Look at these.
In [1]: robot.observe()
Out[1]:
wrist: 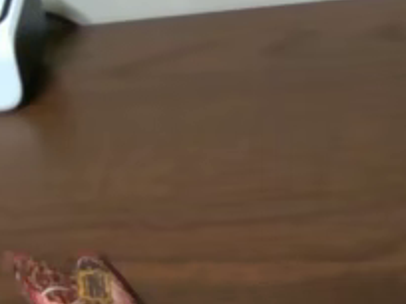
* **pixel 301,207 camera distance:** 358 mm.
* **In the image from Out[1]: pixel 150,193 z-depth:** 390 mm.
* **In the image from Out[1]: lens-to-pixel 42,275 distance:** 344 mm.
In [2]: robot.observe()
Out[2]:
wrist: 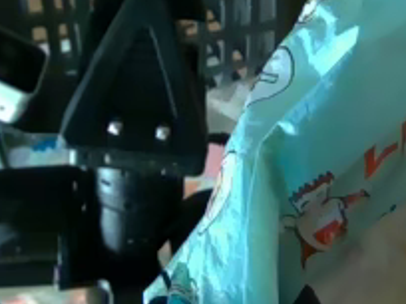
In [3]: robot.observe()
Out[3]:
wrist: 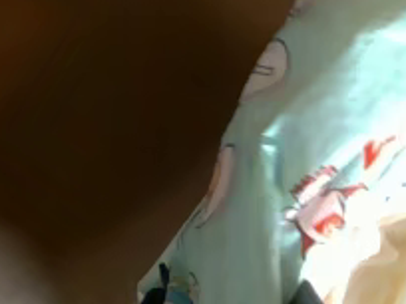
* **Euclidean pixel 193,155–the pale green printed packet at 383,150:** 56 mm.
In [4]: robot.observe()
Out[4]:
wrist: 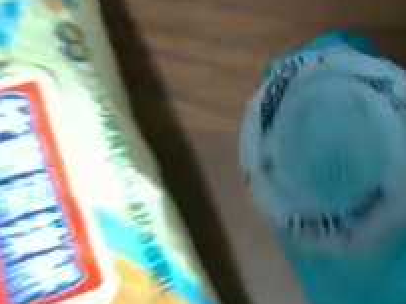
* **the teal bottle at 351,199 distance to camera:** 99 mm.
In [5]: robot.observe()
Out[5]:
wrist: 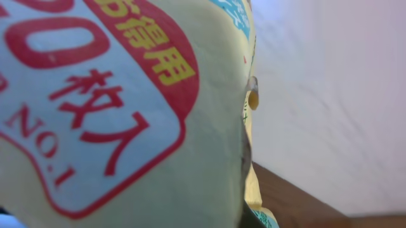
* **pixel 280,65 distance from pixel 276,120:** 97 mm.
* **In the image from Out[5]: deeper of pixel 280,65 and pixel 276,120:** Pixel 276,120.
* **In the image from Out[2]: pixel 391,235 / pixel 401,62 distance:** 30 mm.
